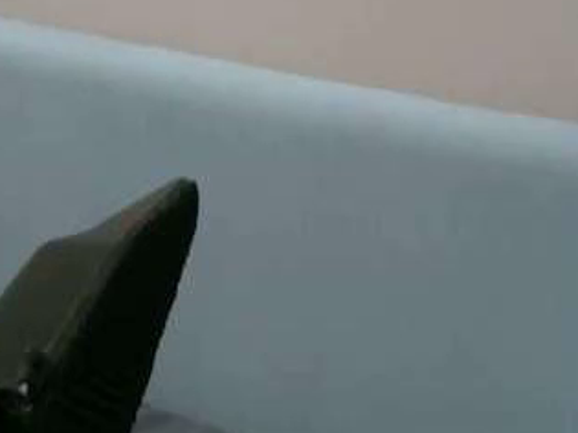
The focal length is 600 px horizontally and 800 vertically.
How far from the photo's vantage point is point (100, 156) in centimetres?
50.9

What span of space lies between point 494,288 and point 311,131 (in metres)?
0.158

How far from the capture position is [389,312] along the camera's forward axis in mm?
436

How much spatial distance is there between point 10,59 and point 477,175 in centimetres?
39.8

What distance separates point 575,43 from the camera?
47.0 centimetres

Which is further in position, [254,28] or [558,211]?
[254,28]

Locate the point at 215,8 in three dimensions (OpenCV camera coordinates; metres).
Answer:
(-0.068, -0.149, 0.585)

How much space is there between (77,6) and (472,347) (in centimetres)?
47.0

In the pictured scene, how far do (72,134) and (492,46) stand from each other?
35.6 centimetres

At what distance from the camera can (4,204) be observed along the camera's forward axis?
55.3 cm

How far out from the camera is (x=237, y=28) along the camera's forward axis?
22.82 inches

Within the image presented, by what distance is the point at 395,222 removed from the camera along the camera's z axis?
42.0cm

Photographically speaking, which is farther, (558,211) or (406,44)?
(406,44)

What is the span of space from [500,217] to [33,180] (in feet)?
1.260

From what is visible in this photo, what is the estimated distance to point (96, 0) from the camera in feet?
2.072

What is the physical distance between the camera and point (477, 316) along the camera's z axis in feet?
1.347

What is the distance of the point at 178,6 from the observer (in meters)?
0.599

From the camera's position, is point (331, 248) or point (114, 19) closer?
point (331, 248)

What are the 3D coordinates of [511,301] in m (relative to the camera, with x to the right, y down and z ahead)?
(0.155, 0.045, 0.399)

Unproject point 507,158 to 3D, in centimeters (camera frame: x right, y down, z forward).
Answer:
(15.0, -3.0, 39.1)

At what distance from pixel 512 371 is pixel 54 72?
0.409 meters
